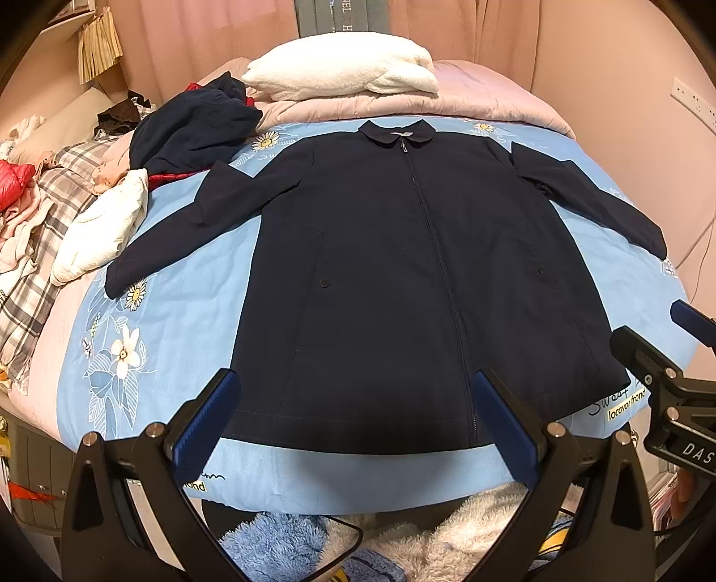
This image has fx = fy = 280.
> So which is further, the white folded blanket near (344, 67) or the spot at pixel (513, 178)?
The white folded blanket near (344, 67).
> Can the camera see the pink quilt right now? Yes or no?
Yes.
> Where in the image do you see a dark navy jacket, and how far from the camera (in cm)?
(402, 278), 30.3cm
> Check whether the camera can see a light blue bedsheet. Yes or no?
Yes.
